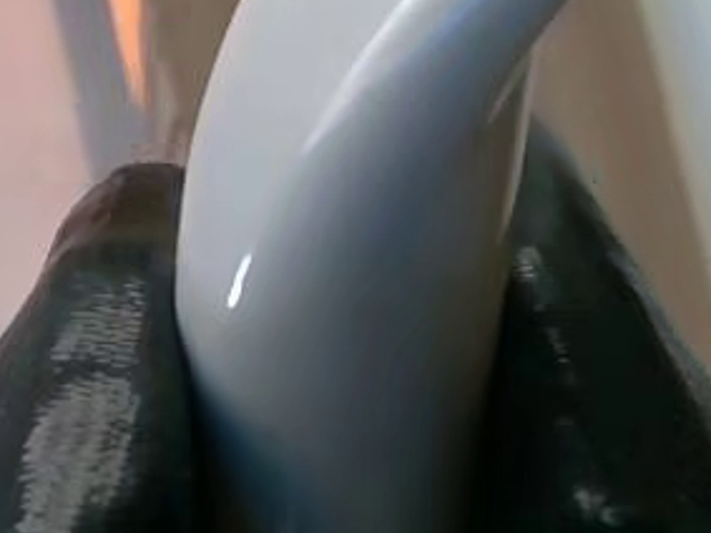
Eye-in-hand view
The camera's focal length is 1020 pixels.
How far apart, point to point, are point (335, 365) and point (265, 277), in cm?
They're about 0.7 cm apart.

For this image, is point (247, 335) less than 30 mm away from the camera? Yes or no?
no

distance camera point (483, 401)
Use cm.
6.7 cm from the camera.

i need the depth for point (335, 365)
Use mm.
62 mm from the camera.

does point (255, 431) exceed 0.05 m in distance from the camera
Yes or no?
yes

